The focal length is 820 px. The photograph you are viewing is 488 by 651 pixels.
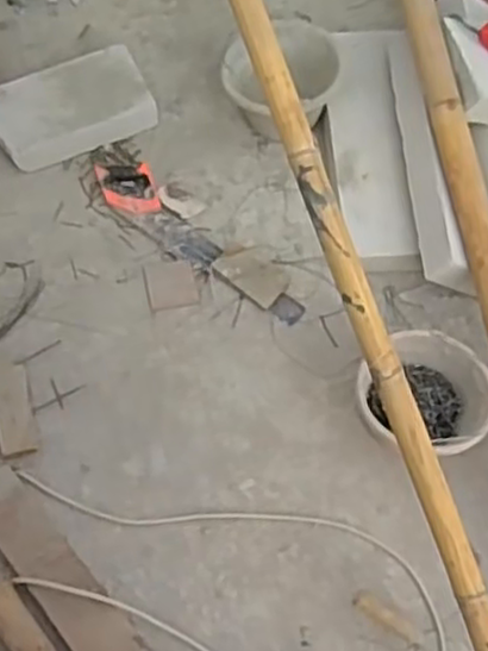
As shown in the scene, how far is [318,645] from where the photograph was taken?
1402 millimetres

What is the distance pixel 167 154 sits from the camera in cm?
178.8

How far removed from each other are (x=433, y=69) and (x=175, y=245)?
2.023 ft

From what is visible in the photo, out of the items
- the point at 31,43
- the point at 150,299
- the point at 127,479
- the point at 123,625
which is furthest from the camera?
the point at 31,43

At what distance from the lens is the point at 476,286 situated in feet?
5.043

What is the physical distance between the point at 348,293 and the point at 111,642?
71.0 cm

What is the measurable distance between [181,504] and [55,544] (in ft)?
0.780

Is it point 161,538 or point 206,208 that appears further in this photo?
point 206,208

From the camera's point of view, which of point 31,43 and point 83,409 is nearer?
point 83,409

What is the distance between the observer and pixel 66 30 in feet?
6.405

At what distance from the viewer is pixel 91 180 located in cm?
174.6

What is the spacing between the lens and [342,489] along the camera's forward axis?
1.530 m

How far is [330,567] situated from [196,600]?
0.810ft

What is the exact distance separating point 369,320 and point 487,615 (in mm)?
447

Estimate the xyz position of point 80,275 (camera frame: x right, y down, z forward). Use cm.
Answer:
(-33.6, -10.1, 168.5)

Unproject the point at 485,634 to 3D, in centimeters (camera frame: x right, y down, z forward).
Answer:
(33.7, 43.3, 113.6)

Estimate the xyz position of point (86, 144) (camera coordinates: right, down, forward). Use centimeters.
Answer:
(-33.4, -38.0, 175.2)

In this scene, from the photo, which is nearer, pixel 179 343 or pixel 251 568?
pixel 251 568

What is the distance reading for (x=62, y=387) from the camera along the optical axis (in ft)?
5.153

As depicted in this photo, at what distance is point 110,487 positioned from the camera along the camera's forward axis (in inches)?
59.04

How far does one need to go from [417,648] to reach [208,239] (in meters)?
0.882

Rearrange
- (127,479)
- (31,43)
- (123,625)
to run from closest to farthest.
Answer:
(123,625), (127,479), (31,43)

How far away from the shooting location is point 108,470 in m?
1.513
